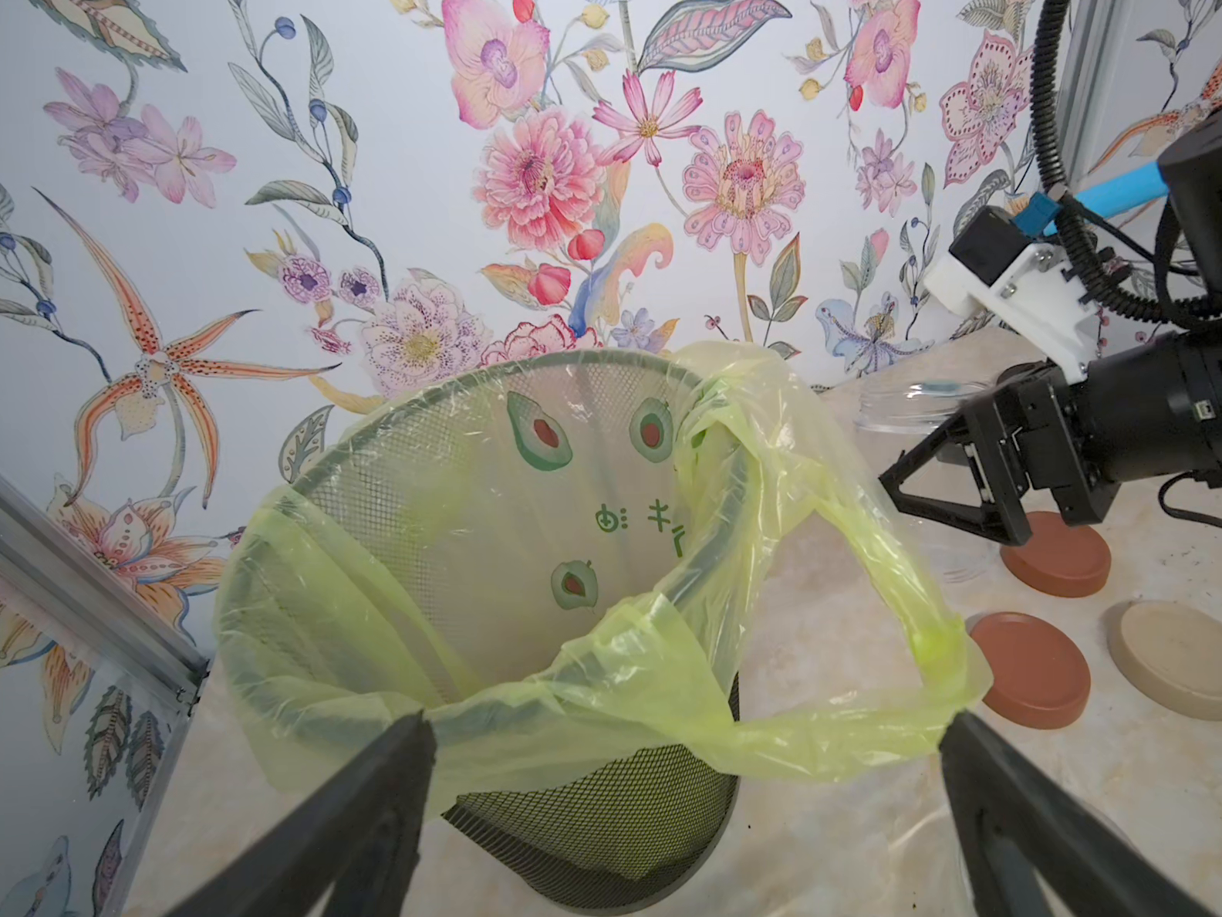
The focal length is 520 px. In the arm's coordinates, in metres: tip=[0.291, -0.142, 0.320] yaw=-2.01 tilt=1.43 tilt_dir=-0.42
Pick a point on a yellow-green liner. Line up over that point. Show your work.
Yellow-green liner: pixel (837, 722)
Going straight down, the gripper lands: below the picture
Error right in the picture: about 0.042 m
Error up in the picture: about 0.053 m
Picture right, in the arm's axes = (cos(yaw), sin(yaw)) = (cos(-2.01), sin(-2.01)) = (-0.425, -0.905)
Picture up, in the arm's axes = (-sin(yaw), cos(yaw)) = (0.905, -0.425)
Move = error right * picture right + error up * picture up = 0.042 * (-0.425, -0.905) + 0.053 * (0.905, -0.425) = (0.030, -0.061) m
Target = tip + move = (0.291, -0.142) + (0.030, -0.061) = (0.321, -0.203) m
Length of the move = sqrt(0.030^2 + (-0.061)^2) = 0.068 m
Lined up already (within 0.02 m)? 0.068 >= 0.02, so no
